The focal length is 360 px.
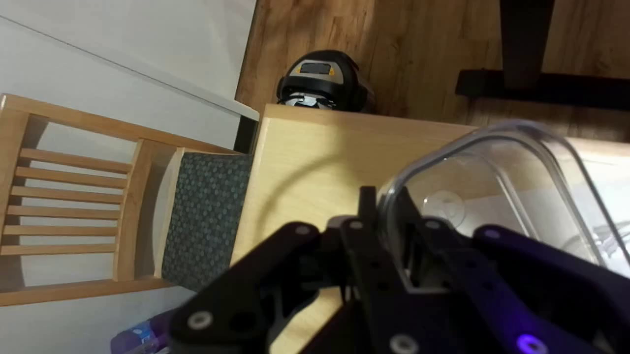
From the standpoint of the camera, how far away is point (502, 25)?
67.8 centimetres

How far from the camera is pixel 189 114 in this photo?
1.23 metres

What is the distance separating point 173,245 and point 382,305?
1.06m

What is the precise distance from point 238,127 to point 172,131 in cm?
33.2

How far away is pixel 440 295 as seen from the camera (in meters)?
0.10

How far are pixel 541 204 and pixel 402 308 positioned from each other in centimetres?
33.5

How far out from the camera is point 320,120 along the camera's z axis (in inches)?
20.39

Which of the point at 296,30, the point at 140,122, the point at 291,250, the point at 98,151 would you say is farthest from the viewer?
the point at 296,30

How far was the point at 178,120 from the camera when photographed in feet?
3.91

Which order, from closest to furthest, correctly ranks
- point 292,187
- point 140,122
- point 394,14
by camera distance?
point 292,187, point 140,122, point 394,14

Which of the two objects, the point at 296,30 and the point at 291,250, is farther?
the point at 296,30

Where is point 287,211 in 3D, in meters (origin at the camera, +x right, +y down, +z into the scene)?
(-0.044, 0.049, 0.525)

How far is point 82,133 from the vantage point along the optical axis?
0.94 metres

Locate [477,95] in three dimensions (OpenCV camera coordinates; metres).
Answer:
(0.482, -0.250, 1.090)

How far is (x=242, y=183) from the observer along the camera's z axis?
0.94 m

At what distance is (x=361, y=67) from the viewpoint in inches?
53.74

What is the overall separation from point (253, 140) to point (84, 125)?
0.72m

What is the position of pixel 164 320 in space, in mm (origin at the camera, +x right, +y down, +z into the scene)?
(-522, 490, 1235)

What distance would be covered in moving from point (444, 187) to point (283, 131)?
0.26m

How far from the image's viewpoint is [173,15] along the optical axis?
127.9 cm

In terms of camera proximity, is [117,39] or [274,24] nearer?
[117,39]

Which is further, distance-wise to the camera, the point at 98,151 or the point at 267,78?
the point at 267,78

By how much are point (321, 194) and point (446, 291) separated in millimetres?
406
